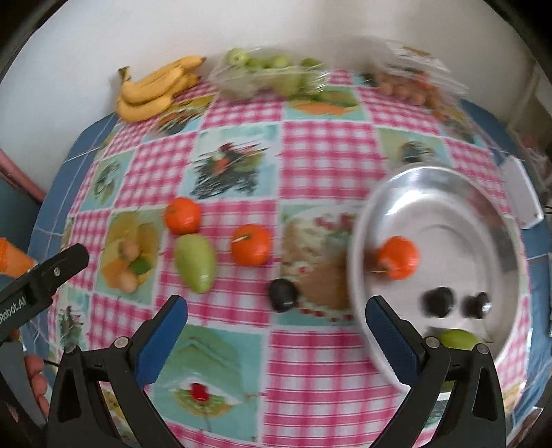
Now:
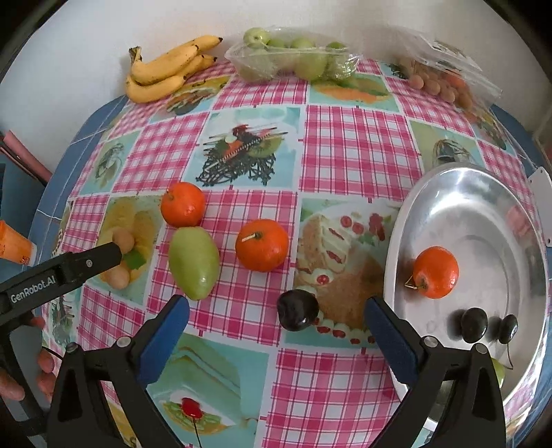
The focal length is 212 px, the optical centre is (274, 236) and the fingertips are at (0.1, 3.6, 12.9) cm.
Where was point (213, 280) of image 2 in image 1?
[212, 278]
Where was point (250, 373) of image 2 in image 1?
[248, 353]
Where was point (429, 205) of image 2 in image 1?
[392, 202]
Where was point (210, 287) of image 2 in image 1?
[210, 284]
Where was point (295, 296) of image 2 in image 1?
[280, 285]
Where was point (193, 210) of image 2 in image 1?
[191, 221]
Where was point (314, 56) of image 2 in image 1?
[288, 76]
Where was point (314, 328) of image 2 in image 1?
[298, 310]
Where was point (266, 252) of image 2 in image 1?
[254, 251]
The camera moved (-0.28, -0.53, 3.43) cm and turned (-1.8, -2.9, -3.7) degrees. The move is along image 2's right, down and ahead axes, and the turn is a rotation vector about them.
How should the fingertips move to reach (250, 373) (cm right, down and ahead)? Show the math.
In image 1: (248, 353)
Lens distortion: too large to triangulate
Depth by eye ≈ 12.9 cm
Right of the camera ≈ -1.7 cm
Down from the camera ≈ 9.8 cm
From the fingertips = (right, down, depth) − fingertips = (-1.7, 9.8, 12.9) − (0.1, 3.6, 12.9) = (-1.8, 6.2, 0.0) cm
Between the fingers? no
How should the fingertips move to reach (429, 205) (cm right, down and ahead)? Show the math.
In image 1: (392, 202)
Lens distortion: too large to triangulate
Depth by eye ≈ 13.8 cm
Right of the camera ≈ 12.7 cm
Down from the camera ≈ -2.5 cm
From the fingertips = (right, down, depth) − fingertips = (12.7, -2.5, 13.8) − (0.1, 3.6, 12.9) = (12.6, -6.1, 0.9) cm
Between the fingers? no
